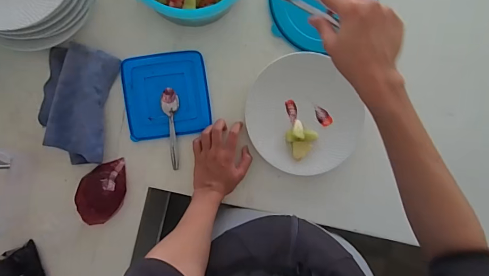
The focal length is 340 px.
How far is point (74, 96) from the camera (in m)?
0.535
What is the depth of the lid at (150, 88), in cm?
57.4
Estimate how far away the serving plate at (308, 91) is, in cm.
59.0
